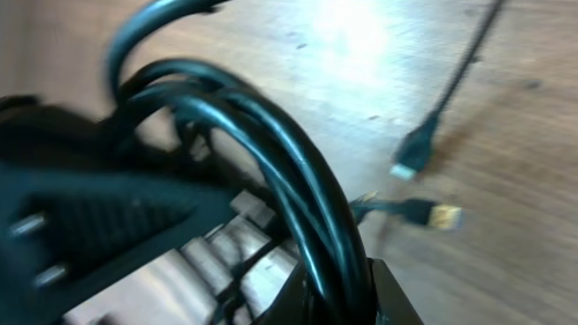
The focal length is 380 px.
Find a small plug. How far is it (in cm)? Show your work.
Position in the image: (413, 153)
Opposite edges: (401, 178), (434, 112)
Apparent span = sqrt((434 - 401)**2 + (178 - 112)**2) = 74 px
Actual span ~ 5.3 cm
Distance from the camera = focal length * actual span / apparent span = 380 * 5.3 / 74 = 27.2 cm
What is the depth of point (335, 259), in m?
0.076
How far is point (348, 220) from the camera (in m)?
0.077
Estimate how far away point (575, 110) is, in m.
0.219
